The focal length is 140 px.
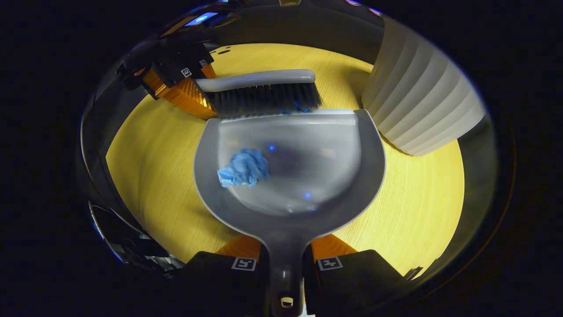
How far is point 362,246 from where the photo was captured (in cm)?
12.8

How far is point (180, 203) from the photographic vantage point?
0.160 meters

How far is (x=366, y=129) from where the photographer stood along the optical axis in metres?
0.136

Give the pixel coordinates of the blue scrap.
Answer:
[244, 168]

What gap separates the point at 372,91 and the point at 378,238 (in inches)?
9.06

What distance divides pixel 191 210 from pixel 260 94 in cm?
19.6

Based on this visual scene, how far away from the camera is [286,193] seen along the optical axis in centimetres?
14.3

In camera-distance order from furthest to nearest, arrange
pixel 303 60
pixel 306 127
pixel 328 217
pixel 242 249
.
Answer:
pixel 303 60 > pixel 306 127 > pixel 328 217 > pixel 242 249

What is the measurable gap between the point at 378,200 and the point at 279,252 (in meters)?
0.145

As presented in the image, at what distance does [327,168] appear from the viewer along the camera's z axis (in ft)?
0.483

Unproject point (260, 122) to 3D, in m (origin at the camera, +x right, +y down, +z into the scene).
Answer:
(-0.027, -0.055, 0.166)

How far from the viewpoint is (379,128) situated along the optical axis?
16.8cm

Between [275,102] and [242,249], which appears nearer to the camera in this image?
[242,249]

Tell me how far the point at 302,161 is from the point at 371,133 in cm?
8.5

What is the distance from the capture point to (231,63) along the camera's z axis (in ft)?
0.884

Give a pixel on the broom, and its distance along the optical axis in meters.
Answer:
(264,92), 0.143 meters

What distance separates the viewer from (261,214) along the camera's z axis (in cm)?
13.6

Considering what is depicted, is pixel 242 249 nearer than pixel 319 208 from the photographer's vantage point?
Yes

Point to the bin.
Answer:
(422,105)

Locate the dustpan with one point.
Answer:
(307, 163)

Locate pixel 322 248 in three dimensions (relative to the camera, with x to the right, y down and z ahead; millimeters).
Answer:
(29, 70, 80)
